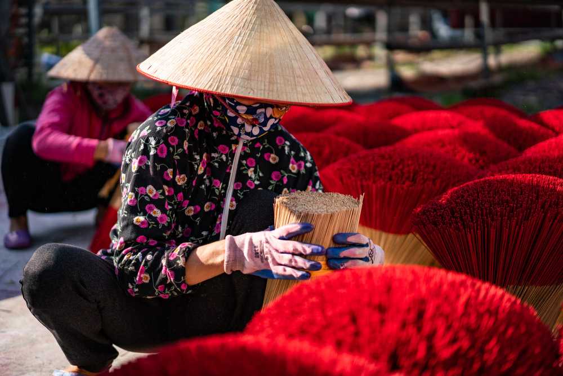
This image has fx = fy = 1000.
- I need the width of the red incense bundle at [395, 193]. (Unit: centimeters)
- Around 41.9 centimeters, I'd say.
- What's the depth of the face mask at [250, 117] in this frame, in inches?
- That's 97.2 inches.
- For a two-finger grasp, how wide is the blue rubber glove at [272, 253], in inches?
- Approximately 4.1 inches.
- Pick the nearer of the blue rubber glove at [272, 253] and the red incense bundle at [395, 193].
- The blue rubber glove, it seems.
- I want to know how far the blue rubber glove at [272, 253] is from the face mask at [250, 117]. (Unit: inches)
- It comes to 16.7 inches.
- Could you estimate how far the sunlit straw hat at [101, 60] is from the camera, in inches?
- Depth: 155.4 inches.
